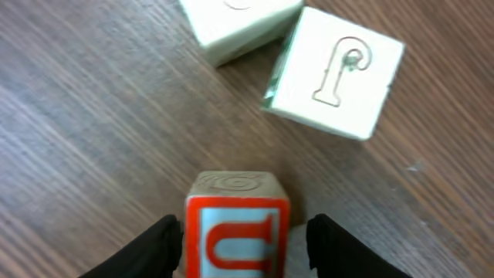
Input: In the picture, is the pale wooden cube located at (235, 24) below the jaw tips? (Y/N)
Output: N
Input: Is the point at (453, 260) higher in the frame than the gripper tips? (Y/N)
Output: N
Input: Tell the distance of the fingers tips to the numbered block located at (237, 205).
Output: approximately 1.1 inches
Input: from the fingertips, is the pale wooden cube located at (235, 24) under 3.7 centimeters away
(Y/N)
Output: N
